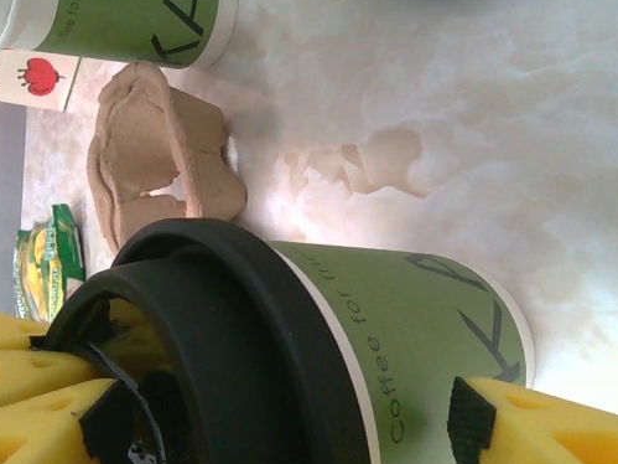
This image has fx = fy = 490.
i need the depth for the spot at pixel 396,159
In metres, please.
0.191 metres
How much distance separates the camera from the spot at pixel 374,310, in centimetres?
10.7 centimetres
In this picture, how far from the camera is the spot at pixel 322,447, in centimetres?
8.3 centimetres
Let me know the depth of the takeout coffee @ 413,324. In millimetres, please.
112 millimetres
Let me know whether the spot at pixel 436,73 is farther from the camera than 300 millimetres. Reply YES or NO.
NO
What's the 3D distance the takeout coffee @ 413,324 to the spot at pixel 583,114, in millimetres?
86 millimetres
